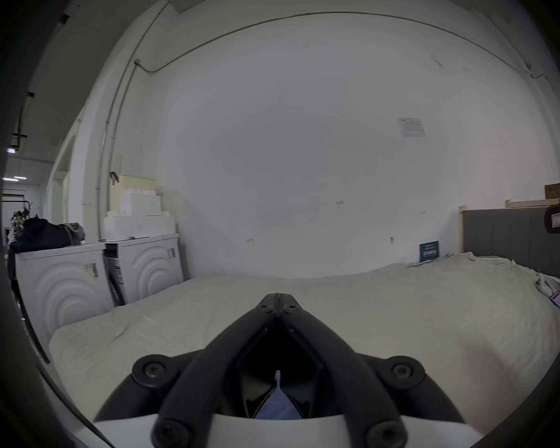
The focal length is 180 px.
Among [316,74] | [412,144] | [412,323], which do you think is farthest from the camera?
[316,74]

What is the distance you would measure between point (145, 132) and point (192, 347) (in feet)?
7.12

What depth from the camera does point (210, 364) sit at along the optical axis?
48mm

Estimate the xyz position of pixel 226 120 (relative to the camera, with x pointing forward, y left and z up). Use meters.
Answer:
(1.270, 0.436, 0.837)

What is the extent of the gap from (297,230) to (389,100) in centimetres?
122.6

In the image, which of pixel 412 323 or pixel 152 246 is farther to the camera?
pixel 152 246

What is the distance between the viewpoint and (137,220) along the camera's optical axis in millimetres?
952

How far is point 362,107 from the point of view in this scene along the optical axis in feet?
3.44

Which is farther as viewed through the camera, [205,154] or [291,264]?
[205,154]

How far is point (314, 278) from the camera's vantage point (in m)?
1.08

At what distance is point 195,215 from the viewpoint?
54.20 inches

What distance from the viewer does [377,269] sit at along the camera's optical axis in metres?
1.04

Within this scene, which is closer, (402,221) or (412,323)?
(412,323)

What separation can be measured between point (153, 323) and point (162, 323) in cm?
4.2

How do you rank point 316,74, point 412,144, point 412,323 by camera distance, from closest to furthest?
1. point 412,323
2. point 412,144
3. point 316,74

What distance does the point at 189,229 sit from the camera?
1397mm

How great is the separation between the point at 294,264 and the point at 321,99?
120.8cm

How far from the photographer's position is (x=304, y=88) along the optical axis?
3.694 ft

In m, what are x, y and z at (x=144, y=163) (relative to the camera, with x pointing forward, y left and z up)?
(1.511, 1.460, 0.630)

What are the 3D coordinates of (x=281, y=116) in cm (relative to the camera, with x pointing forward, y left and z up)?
(117.7, -1.2, 78.5)

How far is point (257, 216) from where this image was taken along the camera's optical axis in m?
1.25

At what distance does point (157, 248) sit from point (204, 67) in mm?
1818

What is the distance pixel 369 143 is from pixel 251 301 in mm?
1211
